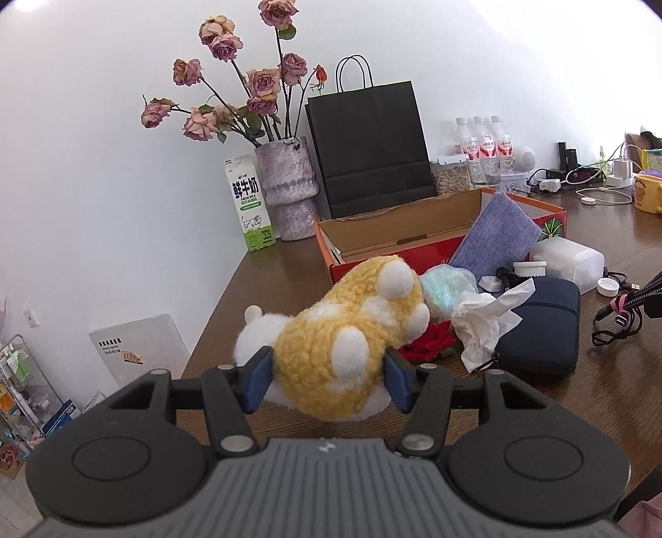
> Of the spot at pixel (281, 169) and the spot at pixel (420, 377), which is a longer way from the camera?
The spot at pixel (281, 169).
> From the spot at pixel (281, 169), how far is the spot at pixel (437, 109)? [cm] No need to be exact. Say it as you would aloud.
Forty-seven centimetres.
> Please report the distance between the lens and the spot at pixel (368, 184). [cm] No need to be exact. Say it as you would aloud.
Sixty-nine centimetres.
> How far does the spot at pixel (236, 230) lie from the point of view of this shot? [cm] No need to be exact. Say it as you would aloud.
Eighty-two centimetres.
> How far apart, point to point, are the spot at pixel (420, 377) and the spot at pixel (236, 230)? [cm] No need to be exact. Say it as you would aloud.
Seventy-nine centimetres.
